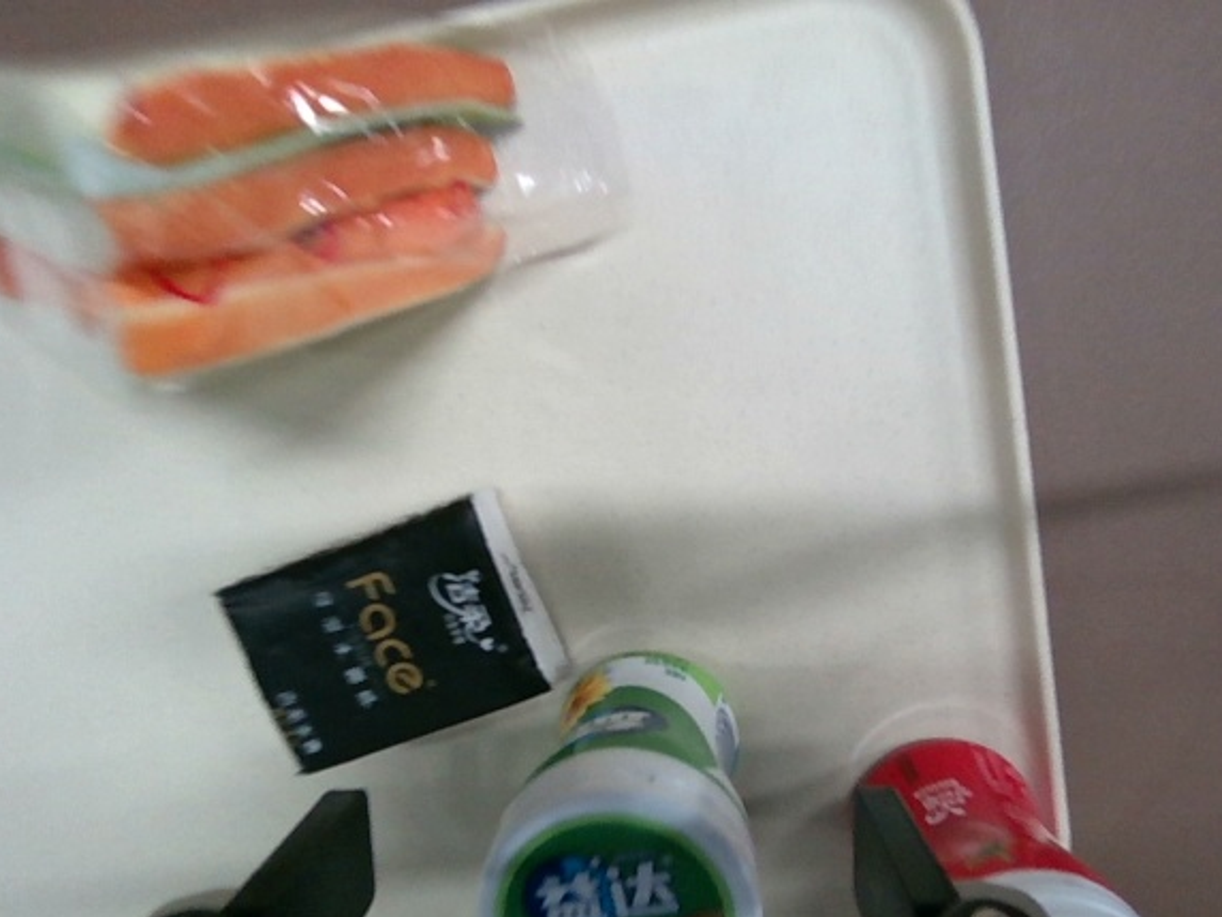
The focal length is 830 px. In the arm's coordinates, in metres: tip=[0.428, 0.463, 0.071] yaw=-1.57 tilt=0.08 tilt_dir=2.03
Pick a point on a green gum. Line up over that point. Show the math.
Green gum: pixel (624, 843)
Spot straight below the gripper: (620, 797)
Error right in the picture ≈ 0.002 m
Error up in the picture ≈ -0.005 m
Picture right, in the arm's axes = (cos(yaw), sin(yaw)) = (cos(-1.57), sin(-1.57)) = (0.001, -1.000)
Picture up, in the arm's axes = (-sin(yaw), cos(yaw)) = (1.000, 0.001)
Move = error right × picture right + error up × picture up = 0.002 × (0.001, -1.000) + (-0.005) × (1.000, 0.001) = (-0.005, -0.002) m
Target = tip + move = (0.428, 0.463) + (-0.005, -0.002) = (0.423, 0.461) m
Length of the move = √((-0.005)² + (-0.002)²) = 0.005 m
Lined up already (within 0.02 m)? 0.005 < 0.02, so yes
